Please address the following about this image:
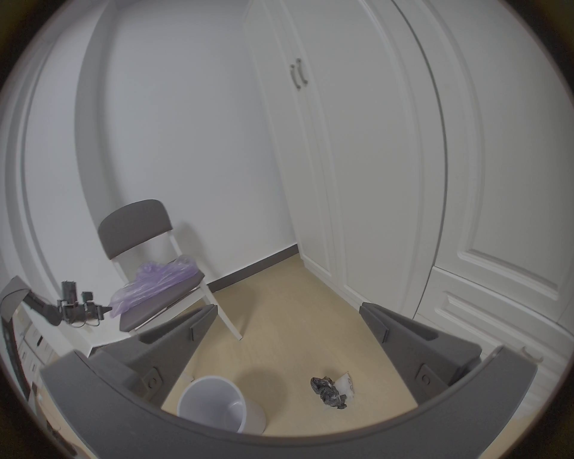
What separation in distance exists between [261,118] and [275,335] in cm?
133.5

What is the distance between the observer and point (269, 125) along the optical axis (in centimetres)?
77.1

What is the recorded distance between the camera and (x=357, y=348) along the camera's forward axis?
1.713ft

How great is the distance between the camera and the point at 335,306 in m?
0.761

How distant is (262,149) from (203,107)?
48.8cm

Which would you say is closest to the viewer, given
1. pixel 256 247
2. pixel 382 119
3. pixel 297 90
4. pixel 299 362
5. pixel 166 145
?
pixel 382 119

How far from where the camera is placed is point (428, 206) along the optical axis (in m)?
0.264

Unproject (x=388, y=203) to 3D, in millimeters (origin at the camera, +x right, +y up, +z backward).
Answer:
(269, 68, -362)

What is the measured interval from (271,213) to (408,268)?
0.943 m

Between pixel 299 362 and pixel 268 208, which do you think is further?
pixel 268 208

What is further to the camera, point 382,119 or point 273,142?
point 273,142

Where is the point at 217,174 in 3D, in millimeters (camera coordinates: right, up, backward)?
(-446, 359, -916)

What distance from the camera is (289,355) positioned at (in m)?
0.573

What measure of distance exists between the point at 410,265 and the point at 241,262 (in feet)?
3.472

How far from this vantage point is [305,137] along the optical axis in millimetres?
557

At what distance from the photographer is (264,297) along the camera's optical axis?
951mm

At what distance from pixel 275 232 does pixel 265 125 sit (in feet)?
2.603

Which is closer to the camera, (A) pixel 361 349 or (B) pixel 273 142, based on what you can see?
(A) pixel 361 349

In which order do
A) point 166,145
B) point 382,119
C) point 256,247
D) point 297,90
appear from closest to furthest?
point 382,119, point 297,90, point 166,145, point 256,247

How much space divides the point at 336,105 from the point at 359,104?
8.3 centimetres

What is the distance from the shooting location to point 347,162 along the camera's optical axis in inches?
17.03

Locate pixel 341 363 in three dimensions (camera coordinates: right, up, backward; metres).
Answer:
(0.222, -0.540, -0.482)

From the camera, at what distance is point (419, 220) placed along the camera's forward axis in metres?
0.295
